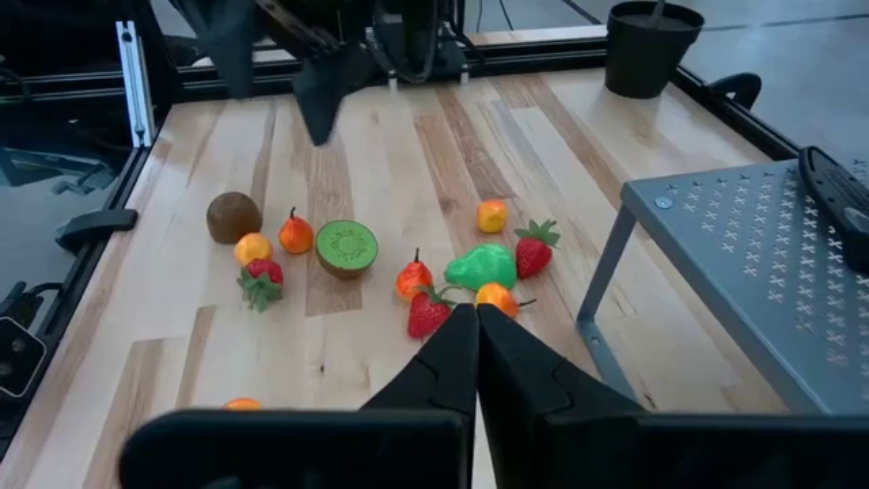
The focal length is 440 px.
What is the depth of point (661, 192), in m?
0.250
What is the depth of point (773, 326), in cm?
18.5
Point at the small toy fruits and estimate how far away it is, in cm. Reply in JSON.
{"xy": [406, 277], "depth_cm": 35.3}
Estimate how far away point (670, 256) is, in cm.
22.8
